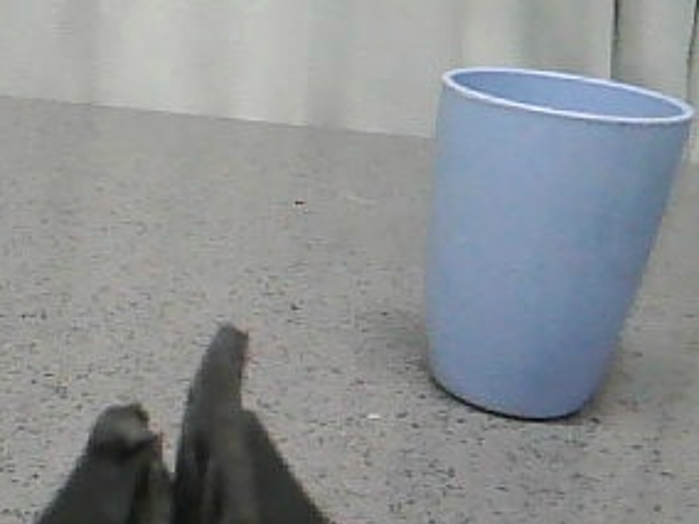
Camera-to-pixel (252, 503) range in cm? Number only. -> 9.8
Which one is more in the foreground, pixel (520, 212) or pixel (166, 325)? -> pixel (520, 212)
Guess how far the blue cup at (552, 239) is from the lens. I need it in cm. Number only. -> 38.3
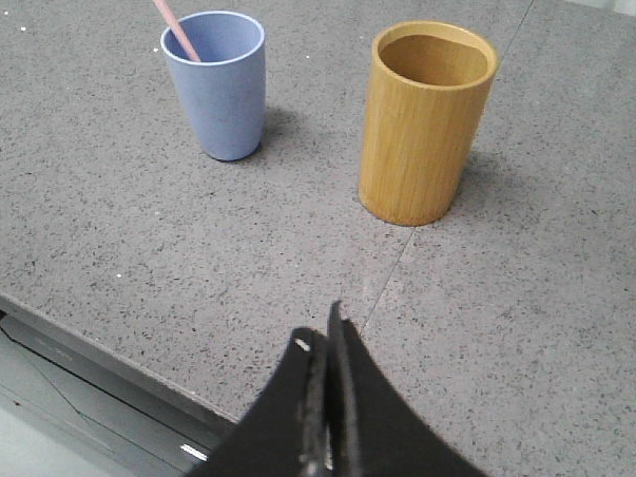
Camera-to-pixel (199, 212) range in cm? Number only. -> 42.3
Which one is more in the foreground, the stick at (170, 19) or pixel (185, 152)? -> stick at (170, 19)
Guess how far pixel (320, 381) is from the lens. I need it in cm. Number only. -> 9.1
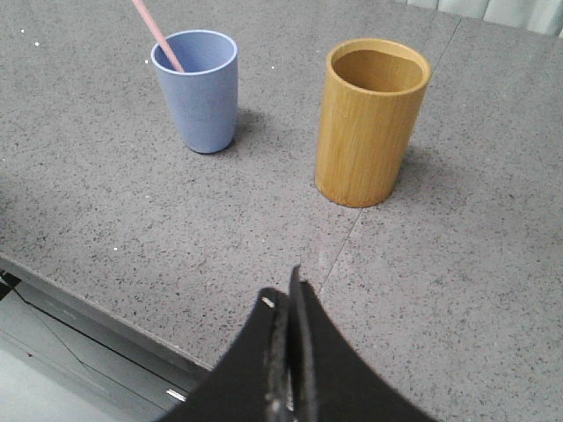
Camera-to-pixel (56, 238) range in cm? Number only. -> 38.9
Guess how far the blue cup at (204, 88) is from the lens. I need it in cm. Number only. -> 39.0
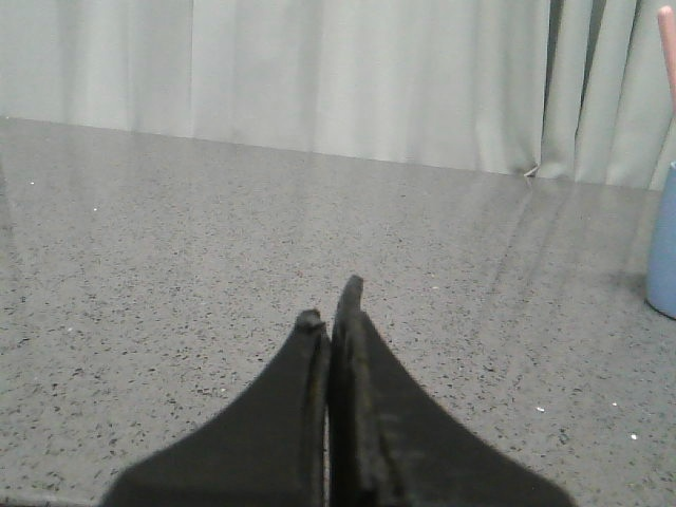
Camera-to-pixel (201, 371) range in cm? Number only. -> 26.6
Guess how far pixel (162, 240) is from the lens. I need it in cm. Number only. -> 41.9
